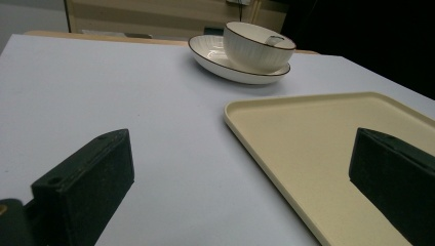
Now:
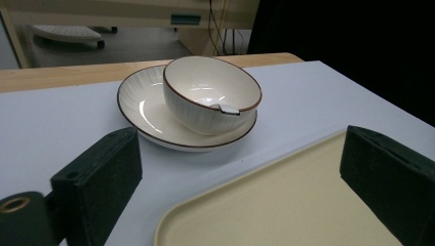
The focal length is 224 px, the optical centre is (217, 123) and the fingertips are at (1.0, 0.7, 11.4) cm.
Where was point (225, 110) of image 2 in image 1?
[272, 45]
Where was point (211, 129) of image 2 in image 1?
[259, 64]
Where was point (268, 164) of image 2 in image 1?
[299, 96]
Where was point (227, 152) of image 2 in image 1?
[266, 90]
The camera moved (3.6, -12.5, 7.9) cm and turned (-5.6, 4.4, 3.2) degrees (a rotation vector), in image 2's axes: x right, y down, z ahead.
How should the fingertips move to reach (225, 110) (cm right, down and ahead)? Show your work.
In image 1: (272, 45)
Lens distortion: small
With the camera's turn undone = (272, 45) rotated by (5.6, -4.4, -3.2) degrees = (251, 18)
Parallax in y = 18 - 110 = -92 px
Pixels from centre = 18 - 123 = -105 px
Depth = (focal length * move down - pixels from centre * move ahead) / parallax = (224 * (-12.5) - (-105) * 7.9) / (-92) = (-2800 - (-829.5)) / (-92) = -1970.5 / (-92) = 21.4 cm
Right of the camera = (x - centre x) * depth / focal length = (225 - 217) * 21.4 / 224 = 0.8 cm
Down from the camera = (y - centre y) * depth / focal length = (110 - 123) * 21.4 / 224 = -1.2 cm
Offset = (right, down, depth) - fingertips = (0.8, -1.2, 21.4) - (1.0, 0.7, 11.4) = (-0.2, -1.9, 10.0) cm
Between the fingers? no
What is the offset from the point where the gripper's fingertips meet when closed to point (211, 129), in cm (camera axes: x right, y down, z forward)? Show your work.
In image 1: (259, 64)
Lens distortion: small
With the camera's turn undone = (259, 64) rotated by (5.6, -4.4, -3.2) degrees = (238, 39)
Parallax in y = 39 - 129 = -90 px
Pixels from centre = 39 - 123 = -84 px
Depth = (focal length * move down - pixels from centre * move ahead) / parallax = (224 * (-12.5) - (-84) * 7.9) / (-90) = (-2800 - (-663.6)) / (-90) = -2136.4 / (-90) = 23.7 cm
Right of the camera = (x - centre x) * depth / focal length = (211 - 217) * 23.7 / 224 = -0.6 cm
Down from the camera = (y - centre y) * depth / focal length = (129 - 123) * 23.7 / 224 = 0.6 cm
Offset = (right, down, depth) - fingertips = (-0.6, 0.6, 23.7) - (1.0, 0.7, 11.4) = (-1.6, -0.1, 12.3) cm
Between the fingers? no
